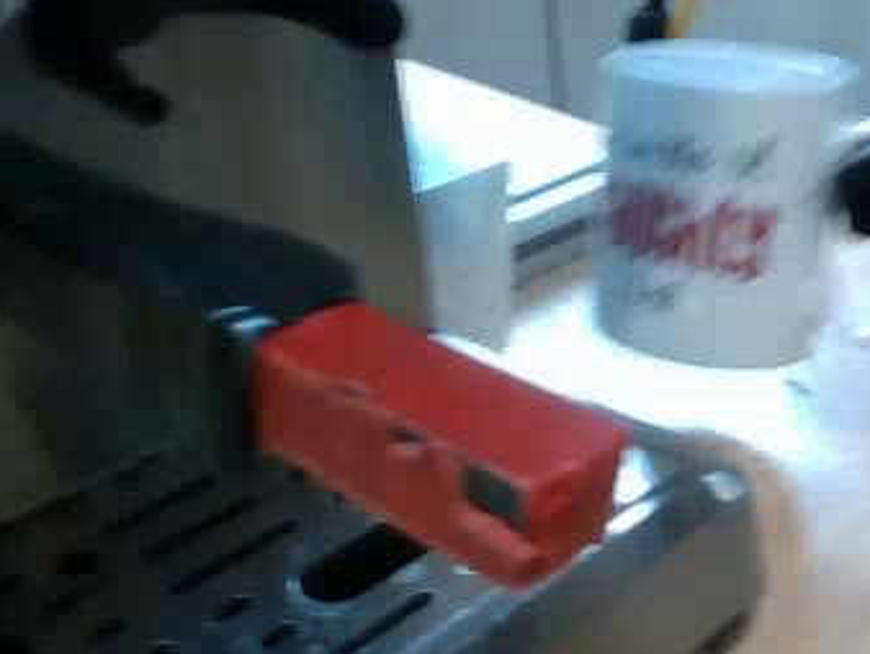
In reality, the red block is 2.3 centimeters wide.
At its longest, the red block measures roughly 4.9 centimeters.
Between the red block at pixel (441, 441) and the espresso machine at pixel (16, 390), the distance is 25.2 centimeters.
